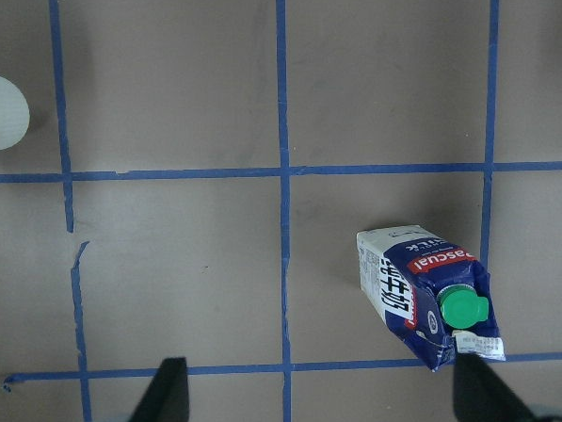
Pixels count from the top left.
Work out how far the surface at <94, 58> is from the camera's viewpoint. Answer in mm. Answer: 472 mm
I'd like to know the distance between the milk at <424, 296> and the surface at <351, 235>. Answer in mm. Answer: 173 mm
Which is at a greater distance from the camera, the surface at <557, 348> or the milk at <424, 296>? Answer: the surface at <557, 348>
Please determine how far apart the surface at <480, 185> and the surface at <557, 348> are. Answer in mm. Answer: 236 mm
